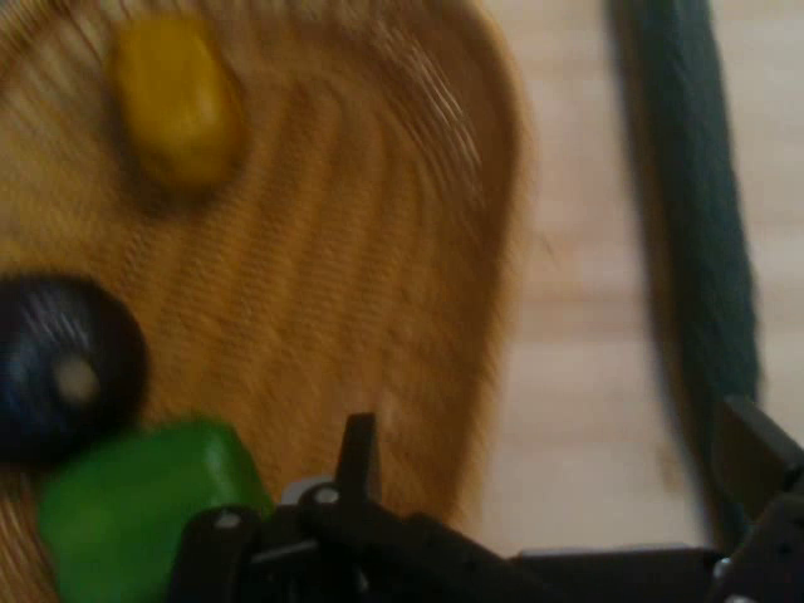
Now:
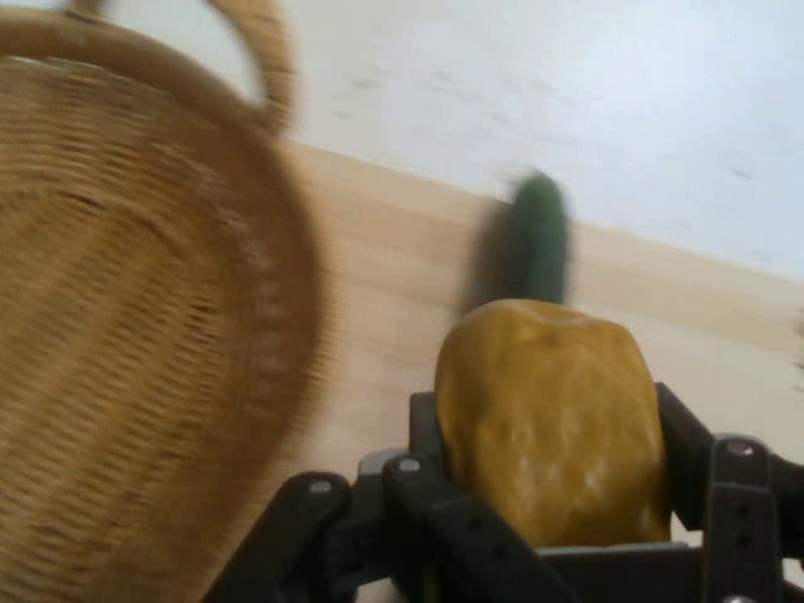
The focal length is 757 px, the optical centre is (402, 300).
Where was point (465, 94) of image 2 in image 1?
out of view
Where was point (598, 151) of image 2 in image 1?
out of view
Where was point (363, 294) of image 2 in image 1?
[534, 90]
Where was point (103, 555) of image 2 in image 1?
[397, 347]
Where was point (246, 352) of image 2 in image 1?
[453, 163]
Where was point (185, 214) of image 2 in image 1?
[361, 72]
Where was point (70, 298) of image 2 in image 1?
[297, 167]
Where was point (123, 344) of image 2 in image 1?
[351, 189]
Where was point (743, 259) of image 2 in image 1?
out of view
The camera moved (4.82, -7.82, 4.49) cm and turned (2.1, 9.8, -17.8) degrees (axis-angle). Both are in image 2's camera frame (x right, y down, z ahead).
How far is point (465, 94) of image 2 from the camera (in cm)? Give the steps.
In image 1: out of view, so can't triangulate
Depth ≈ 42.5 cm
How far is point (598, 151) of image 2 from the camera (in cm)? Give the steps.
In image 1: out of view, so can't triangulate
Depth ≈ 43.0 cm
